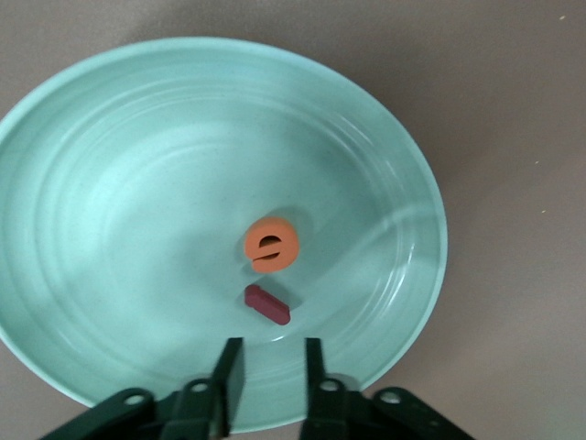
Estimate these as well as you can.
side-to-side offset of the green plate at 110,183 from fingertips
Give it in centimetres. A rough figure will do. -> Looks like 7 cm to the left.
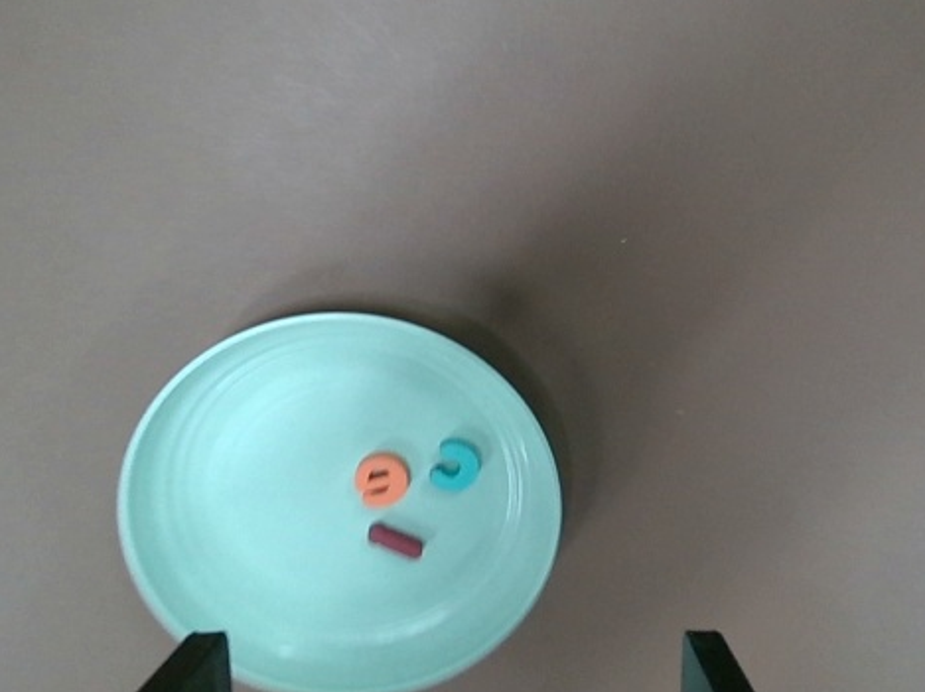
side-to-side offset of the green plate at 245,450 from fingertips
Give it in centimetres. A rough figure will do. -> Looks like 11 cm to the left.
